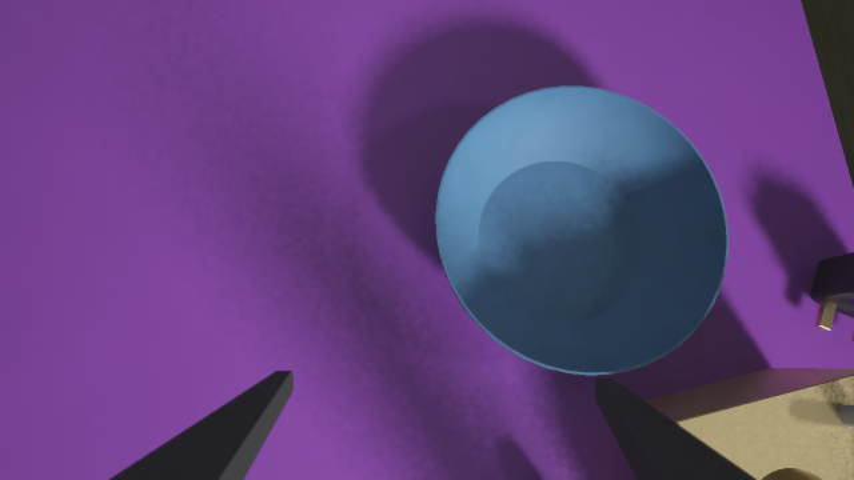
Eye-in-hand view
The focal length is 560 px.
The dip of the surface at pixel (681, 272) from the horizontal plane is 51°.
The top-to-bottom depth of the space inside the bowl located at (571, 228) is 4 cm.
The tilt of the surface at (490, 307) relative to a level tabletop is 44°.
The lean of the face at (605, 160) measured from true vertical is 51°.
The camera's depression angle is 77°.
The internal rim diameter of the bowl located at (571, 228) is 15 cm.
